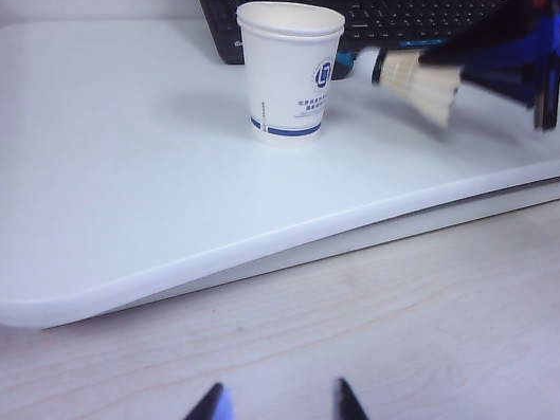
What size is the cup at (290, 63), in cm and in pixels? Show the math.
Physical size ~ 10.0 cm
Edge pixels: (290, 3), (290, 145)
Apparent size = 145 - 3 = 142 px
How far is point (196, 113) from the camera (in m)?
0.38
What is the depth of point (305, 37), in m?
0.31
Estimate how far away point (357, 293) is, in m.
0.32
